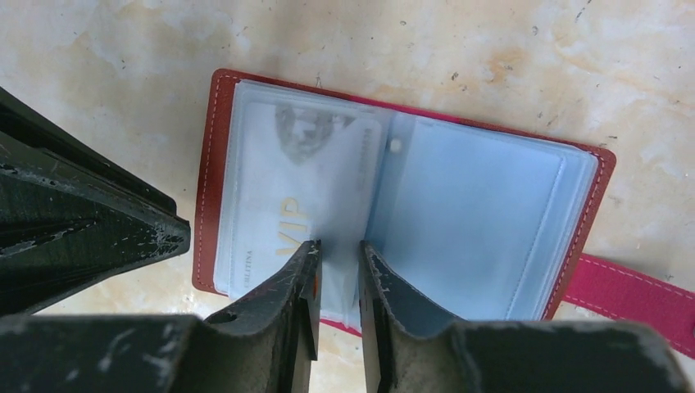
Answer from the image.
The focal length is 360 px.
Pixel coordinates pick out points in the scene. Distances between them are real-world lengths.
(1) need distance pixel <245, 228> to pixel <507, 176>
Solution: 110 mm
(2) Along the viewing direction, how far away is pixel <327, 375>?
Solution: 175 mm
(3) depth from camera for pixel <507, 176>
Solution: 135 mm
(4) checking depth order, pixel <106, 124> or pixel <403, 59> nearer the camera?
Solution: pixel <403, 59>
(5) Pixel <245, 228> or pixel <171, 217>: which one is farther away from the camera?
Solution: pixel <245, 228>
